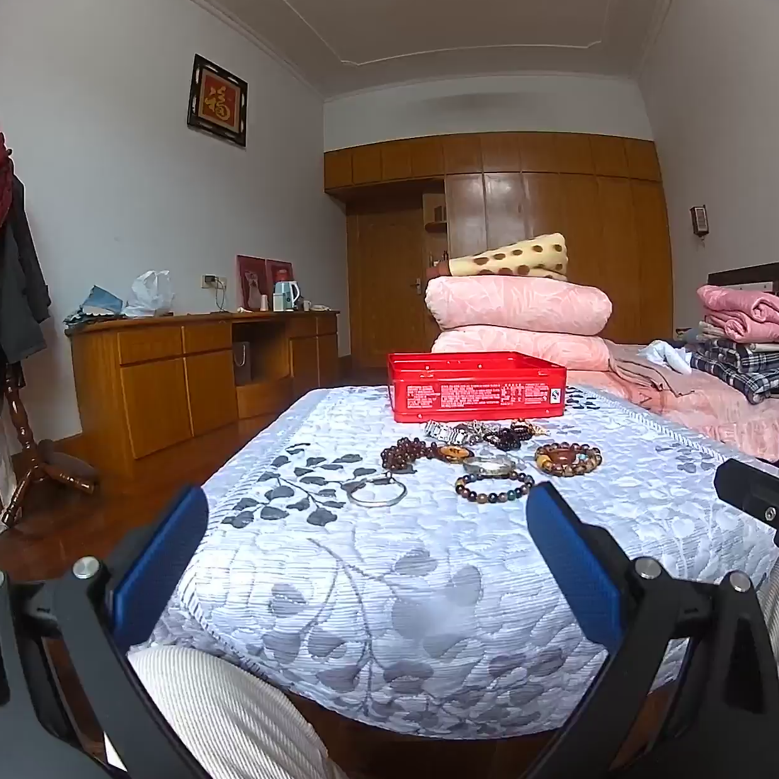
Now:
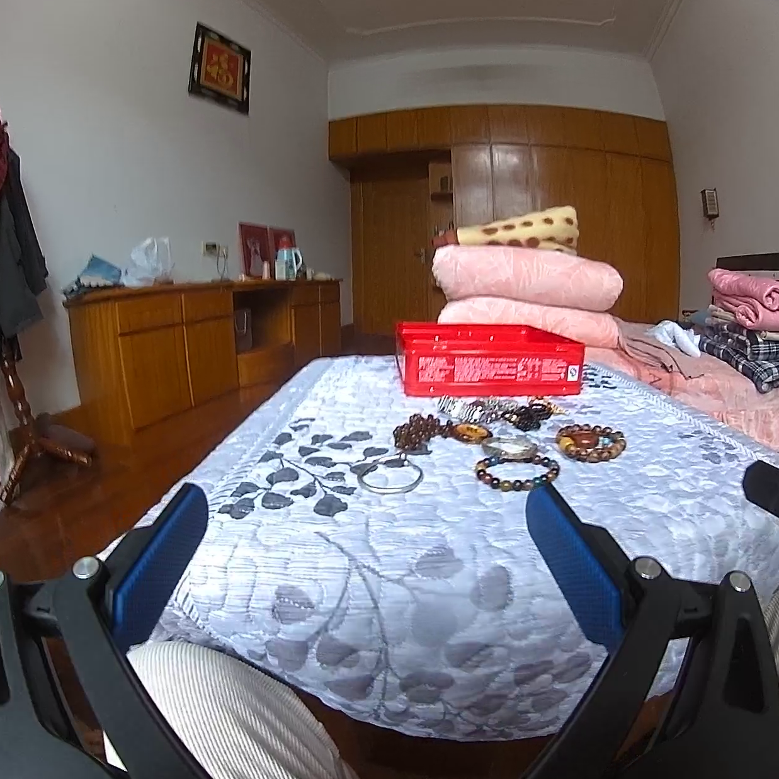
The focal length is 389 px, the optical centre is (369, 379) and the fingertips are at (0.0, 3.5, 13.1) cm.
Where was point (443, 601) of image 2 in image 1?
[419, 596]
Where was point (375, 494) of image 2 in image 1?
[362, 507]
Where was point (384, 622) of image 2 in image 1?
[367, 615]
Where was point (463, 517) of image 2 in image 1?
[440, 526]
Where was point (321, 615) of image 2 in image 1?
[312, 609]
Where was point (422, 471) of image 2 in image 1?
[406, 487]
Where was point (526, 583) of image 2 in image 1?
[496, 581]
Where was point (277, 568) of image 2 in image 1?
[273, 568]
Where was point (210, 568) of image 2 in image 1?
[214, 569]
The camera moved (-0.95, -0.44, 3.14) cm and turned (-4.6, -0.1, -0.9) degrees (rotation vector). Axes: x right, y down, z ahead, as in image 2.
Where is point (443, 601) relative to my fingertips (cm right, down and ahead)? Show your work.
Same point in image 1: (419, 596)
Lens distortion: large, but it mostly cancels out here
Corrected for the turn = (419, 596) rotated by (4.6, 0.1, 0.9) degrees = (415, 557)
Disparity in y = 557 - 601 = -44 px
Pixels from centre = 557 - 379 = 178 px
Depth = (focal length * move down - pixels from centre * move ahead) / disparity = (389 * (-0.44) - 178 * 3.14) / (-44) = (-171.16 - 558.92) / (-44) = -730.08 / (-44) = 16.6 cm
Right of the camera ≈ 3.6 cm
Down from the camera ≈ 10.9 cm
Offset = (right, down, depth) - fingertips = (3.6, 10.9, 16.6) - (0.0, 3.5, 13.1) = (3.6, 7.4, 3.5) cm
Between the fingers? no
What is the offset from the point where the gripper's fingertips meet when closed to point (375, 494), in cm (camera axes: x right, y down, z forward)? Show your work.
Same point in image 1: (362, 507)
Lens distortion: too large to triangulate
Depth by eye ≈ 25.0 cm
Right of the camera ≈ 0.4 cm
Down from the camera ≈ 7.6 cm
Offset = (right, down, depth) - fingertips = (0.4, 7.6, 25.0) - (0.0, 3.5, 13.1) = (0.4, 4.1, 11.9) cm
Between the fingers? no
